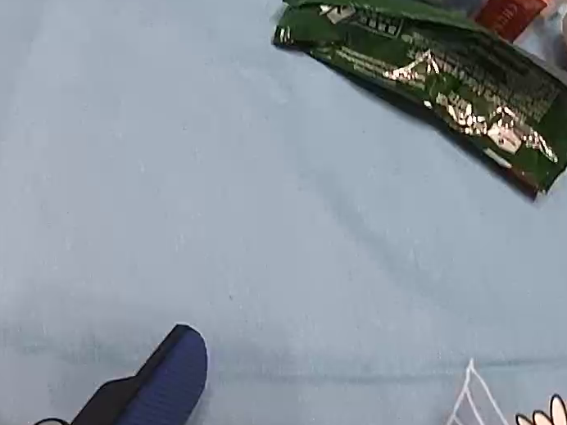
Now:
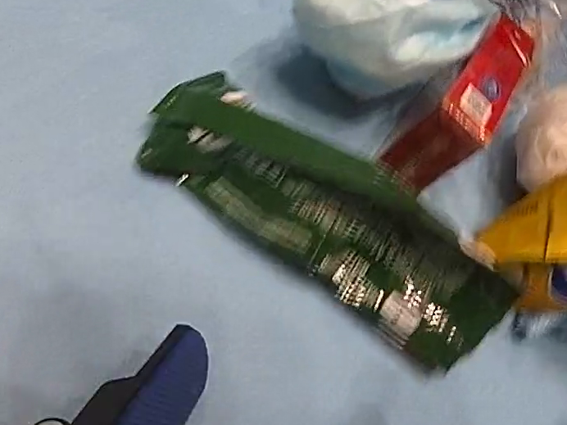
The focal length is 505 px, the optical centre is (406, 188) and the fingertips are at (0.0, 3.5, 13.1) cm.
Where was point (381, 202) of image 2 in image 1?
[477, 44]
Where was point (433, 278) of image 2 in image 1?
[524, 108]
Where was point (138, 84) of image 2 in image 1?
out of view
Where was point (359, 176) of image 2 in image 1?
[460, 25]
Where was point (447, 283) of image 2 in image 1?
[536, 111]
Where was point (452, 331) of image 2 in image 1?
[547, 149]
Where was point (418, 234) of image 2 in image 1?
[508, 71]
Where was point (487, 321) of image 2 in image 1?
out of view
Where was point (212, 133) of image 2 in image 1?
[337, 8]
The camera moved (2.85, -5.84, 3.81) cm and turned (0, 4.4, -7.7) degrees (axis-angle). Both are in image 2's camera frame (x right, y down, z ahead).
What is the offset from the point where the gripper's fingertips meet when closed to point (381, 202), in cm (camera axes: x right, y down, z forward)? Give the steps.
Same point in image 1: (477, 44)
Lens distortion: small
Corrected for the turn = (477, 44) rotated by (0, -4.4, 7.7) degrees = (456, 53)
Shift in y = 53 - 202 = -149 px
Pixels from centre = 53 - 188 = -135 px
Depth = (focal length * move down - pixels from centre * move ahead) / shift = (505 * (-5.84) - (-135) * 3.81) / (-149) = (-2949.2 - (-514.35)) / (-149) = -2434.85 / (-149) = 16.3 cm
Right of the camera = (x - centre x) * depth / focal length = (381 - 406) * 16.3 / 505 = -0.8 cm
Down from the camera = (y - centre y) * depth / focal length = (202 - 188) * 16.3 / 505 = 0.5 cm
From the fingertips = (right, down, depth) - fingertips = (-0.8, 0.5, 16.3) - (0.0, 3.5, 13.1) = (-0.8, -3.0, 3.2) cm
Would the fingertips close on that exact spot? no
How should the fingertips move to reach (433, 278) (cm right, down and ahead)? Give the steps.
Same point in image 1: (524, 108)
Lens distortion: small
Corrected for the turn = (524, 108) rotated by (0, -4.4, 7.7) degrees = (493, 123)
Shift in y = 123 - 278 = -155 px
Pixels from centre = 123 - 188 = -65 px
Depth = (focal length * move down - pixels from centre * move ahead) / shift = (505 * (-5.84) - (-65) * 3.81) / (-155) = (-2949.2 - (-247.65)) / (-155) = -2701.55 / (-155) = 17.4 cm
Right of the camera = (x - centre x) * depth / focal length = (433 - 406) * 17.4 / 505 = 0.9 cm
Down from the camera = (y - centre y) * depth / focal length = (278 - 188) * 17.4 / 505 = 3.1 cm
From the fingertips = (right, down, depth) - fingertips = (0.9, 3.1, 17.4) - (0.0, 3.5, 13.1) = (0.9, -0.4, 4.3) cm
Would the fingertips close on that exact spot? no
